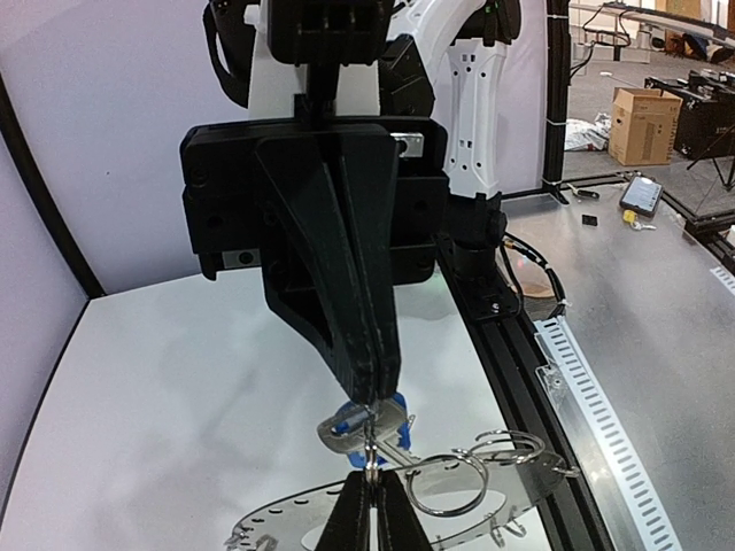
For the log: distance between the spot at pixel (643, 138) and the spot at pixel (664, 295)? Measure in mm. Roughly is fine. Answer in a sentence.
The 3D distance between the spot at pixel (643, 138) and the spot at pixel (664, 295) comes to 2450mm.
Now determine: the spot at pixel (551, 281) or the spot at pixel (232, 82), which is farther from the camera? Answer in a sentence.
Of the spot at pixel (551, 281) and the spot at pixel (232, 82), the one sitting further away is the spot at pixel (551, 281).
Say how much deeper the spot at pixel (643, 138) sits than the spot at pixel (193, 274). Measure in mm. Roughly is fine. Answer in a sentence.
The camera's distance to the spot at pixel (643, 138) is greater than its distance to the spot at pixel (193, 274) by 1344mm.
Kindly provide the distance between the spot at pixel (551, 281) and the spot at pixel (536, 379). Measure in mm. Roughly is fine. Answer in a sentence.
The straight-line distance between the spot at pixel (551, 281) and the spot at pixel (536, 379) is 168mm.
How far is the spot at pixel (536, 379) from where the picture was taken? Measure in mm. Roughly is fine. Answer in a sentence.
The depth of the spot at pixel (536, 379) is 427mm.
